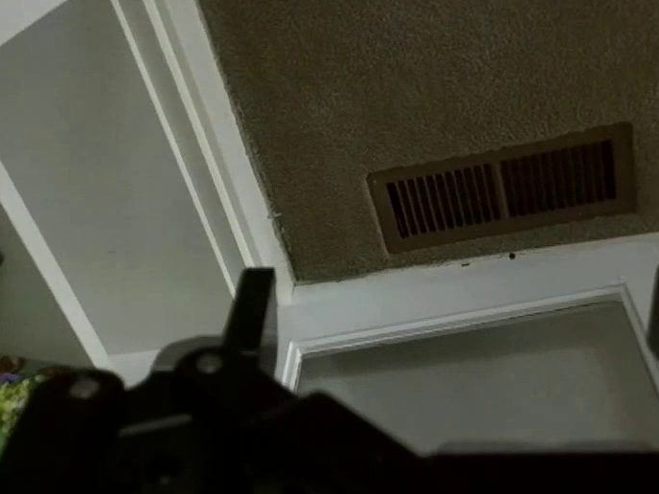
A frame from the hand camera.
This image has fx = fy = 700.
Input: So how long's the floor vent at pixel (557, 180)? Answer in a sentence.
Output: My estimate is 331 mm.
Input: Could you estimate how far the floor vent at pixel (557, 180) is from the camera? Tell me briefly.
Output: 902 mm, roughly.
